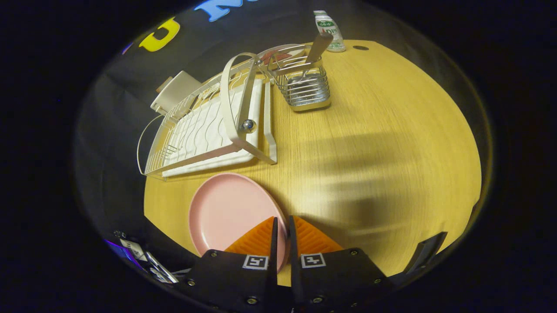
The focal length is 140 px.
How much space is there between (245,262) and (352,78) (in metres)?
0.344

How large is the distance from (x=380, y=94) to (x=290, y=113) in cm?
16.7

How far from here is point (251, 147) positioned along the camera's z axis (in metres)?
0.147

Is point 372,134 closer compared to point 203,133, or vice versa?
point 372,134

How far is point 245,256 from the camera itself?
0.216ft

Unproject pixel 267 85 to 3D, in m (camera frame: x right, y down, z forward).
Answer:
(-0.034, -0.190, 0.264)

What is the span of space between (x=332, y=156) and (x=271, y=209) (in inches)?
4.14

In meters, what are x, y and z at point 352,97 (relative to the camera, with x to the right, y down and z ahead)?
(0.115, -0.124, 0.195)

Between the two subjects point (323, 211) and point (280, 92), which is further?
point (280, 92)

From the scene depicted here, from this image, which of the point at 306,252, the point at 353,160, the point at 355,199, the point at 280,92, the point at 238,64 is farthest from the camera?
the point at 238,64

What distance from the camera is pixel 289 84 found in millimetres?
173

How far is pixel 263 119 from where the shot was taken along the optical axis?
24.5cm

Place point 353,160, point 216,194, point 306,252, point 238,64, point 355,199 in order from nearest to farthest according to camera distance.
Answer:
point 306,252
point 355,199
point 353,160
point 216,194
point 238,64

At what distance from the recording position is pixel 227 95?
122mm

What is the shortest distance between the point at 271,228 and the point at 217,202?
5.17 inches

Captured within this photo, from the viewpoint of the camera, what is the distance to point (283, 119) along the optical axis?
0.234m

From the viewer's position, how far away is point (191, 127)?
344 mm

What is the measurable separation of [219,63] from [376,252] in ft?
2.870

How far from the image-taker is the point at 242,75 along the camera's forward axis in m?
0.396

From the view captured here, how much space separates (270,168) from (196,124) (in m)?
0.294

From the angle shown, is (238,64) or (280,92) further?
(238,64)

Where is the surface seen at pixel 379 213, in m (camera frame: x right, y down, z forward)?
(0.101, 0.062, 0.117)

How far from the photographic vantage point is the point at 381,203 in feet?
0.394
